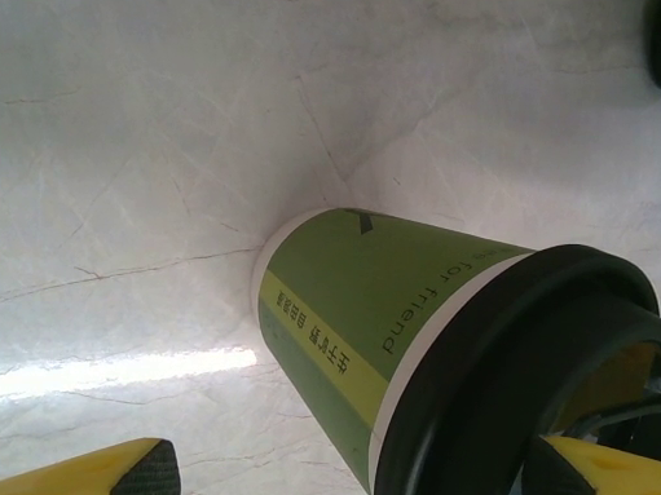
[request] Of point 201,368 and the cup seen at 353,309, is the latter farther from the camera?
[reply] No.
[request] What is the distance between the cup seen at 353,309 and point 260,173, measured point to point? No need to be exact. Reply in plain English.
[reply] I get 7 centimeters.
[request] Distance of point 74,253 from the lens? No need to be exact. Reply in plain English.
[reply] 15 centimeters.
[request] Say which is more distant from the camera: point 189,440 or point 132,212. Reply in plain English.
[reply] Point 189,440 is further away.
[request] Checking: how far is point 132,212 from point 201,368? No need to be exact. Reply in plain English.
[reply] 6 centimeters or so.
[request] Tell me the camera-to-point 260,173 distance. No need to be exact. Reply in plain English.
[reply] It's about 18 centimeters away.
